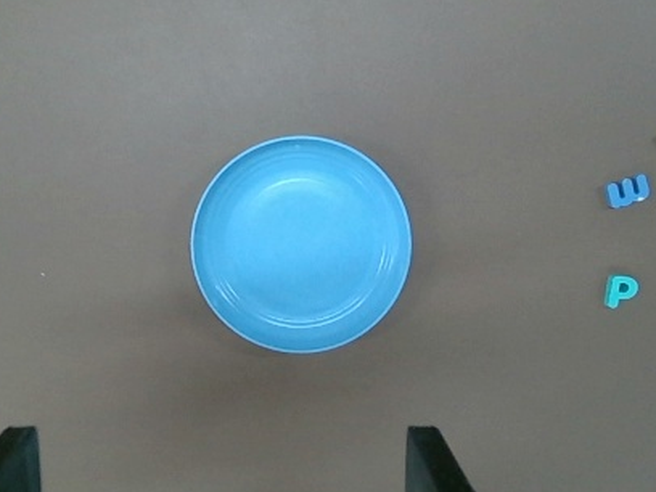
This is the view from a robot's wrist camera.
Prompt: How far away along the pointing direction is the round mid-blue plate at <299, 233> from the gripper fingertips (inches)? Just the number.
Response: 16.3

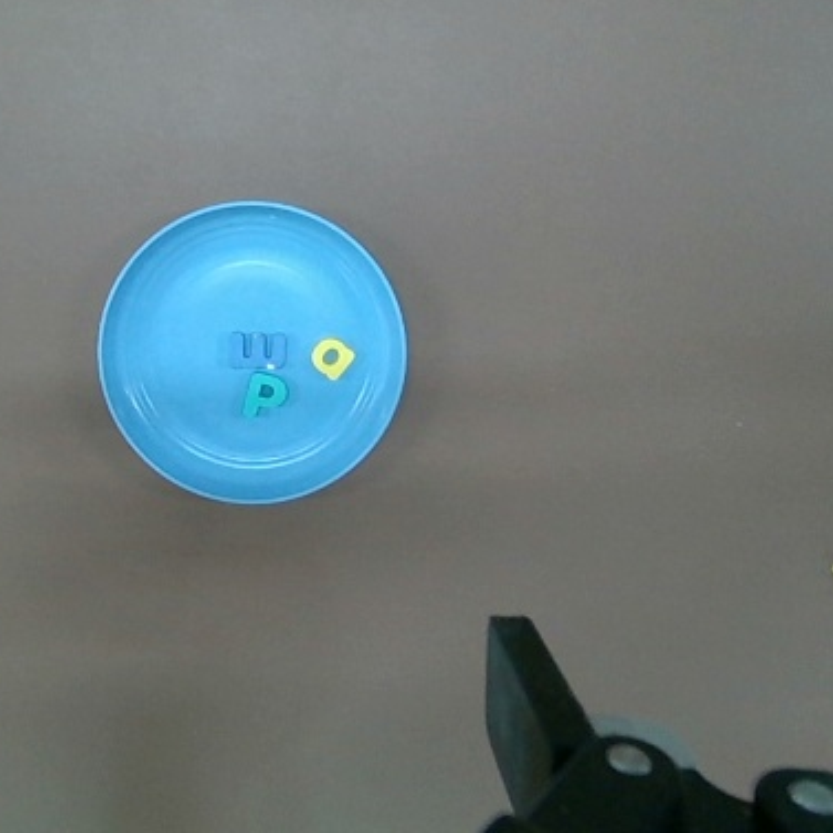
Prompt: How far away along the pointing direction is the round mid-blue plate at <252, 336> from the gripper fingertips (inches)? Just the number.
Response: 15.9

